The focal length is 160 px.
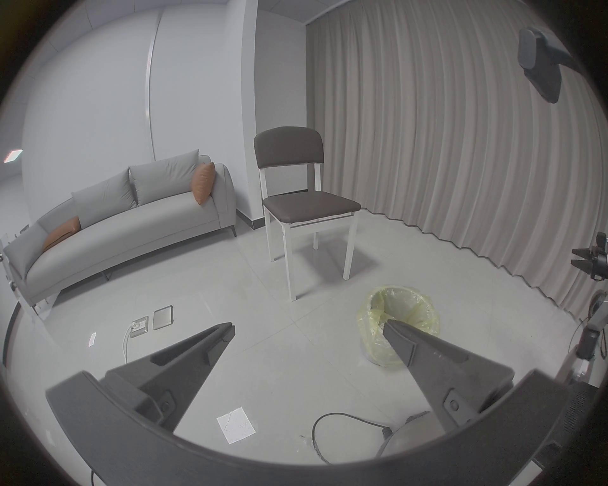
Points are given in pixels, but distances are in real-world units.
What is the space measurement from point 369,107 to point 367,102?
0.069 metres

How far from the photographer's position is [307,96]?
1.889m

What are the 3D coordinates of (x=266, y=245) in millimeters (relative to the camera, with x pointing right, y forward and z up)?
(-292, 1283, -5)

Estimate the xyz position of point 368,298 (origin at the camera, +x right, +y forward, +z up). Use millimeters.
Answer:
(213, 500, -178)

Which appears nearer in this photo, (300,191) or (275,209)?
(275,209)

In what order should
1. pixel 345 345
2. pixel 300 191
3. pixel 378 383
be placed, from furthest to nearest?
pixel 300 191
pixel 345 345
pixel 378 383

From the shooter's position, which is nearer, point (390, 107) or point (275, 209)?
point (275, 209)

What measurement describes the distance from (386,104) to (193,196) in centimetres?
199.1

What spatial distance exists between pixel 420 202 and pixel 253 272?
1636 millimetres

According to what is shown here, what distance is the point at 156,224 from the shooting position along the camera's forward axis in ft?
3.019

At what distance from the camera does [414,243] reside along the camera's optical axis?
125.2cm

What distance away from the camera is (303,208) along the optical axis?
66.1cm

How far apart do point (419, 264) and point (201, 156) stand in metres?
2.155

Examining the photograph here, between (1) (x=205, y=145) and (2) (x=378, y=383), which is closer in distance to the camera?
(2) (x=378, y=383)

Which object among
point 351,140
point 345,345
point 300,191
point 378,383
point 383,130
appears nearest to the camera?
point 378,383

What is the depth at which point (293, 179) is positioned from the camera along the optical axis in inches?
94.08

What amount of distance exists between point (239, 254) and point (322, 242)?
64.0 cm

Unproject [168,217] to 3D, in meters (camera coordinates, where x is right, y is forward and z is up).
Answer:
(-0.975, 0.967, 0.197)

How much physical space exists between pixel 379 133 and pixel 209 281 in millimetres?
2036

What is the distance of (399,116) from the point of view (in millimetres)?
1176

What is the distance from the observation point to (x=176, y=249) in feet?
4.038

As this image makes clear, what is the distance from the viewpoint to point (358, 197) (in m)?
1.904

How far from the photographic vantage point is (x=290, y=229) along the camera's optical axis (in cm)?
61.1
